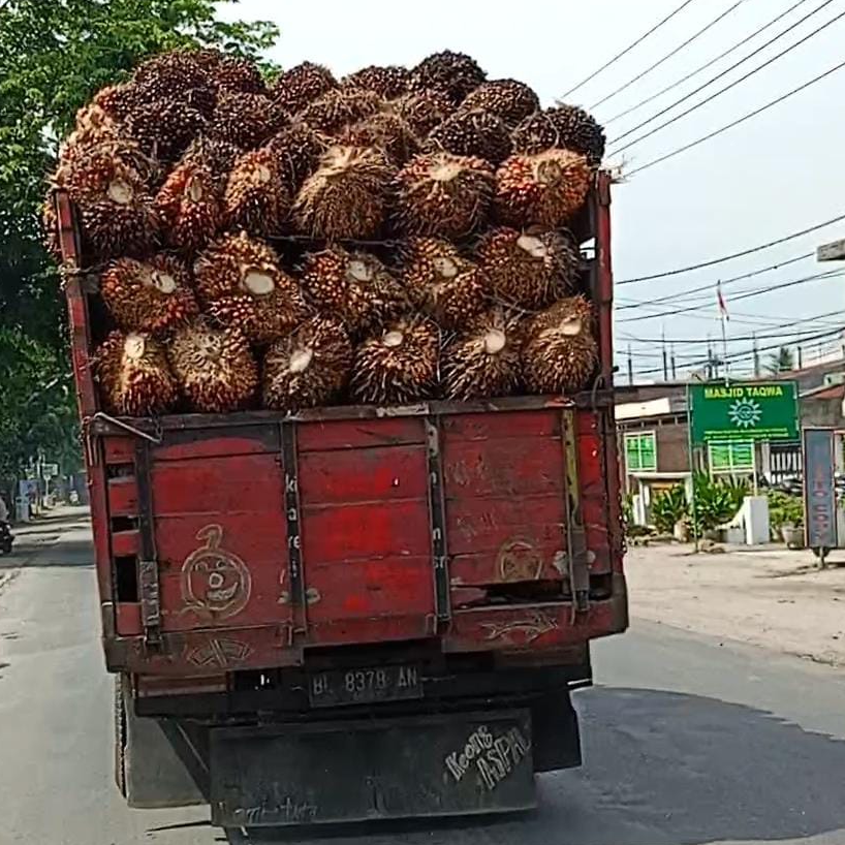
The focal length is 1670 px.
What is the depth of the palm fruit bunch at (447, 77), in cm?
851.6
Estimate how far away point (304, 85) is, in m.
8.30
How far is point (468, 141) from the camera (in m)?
7.75
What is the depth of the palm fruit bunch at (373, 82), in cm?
846.1
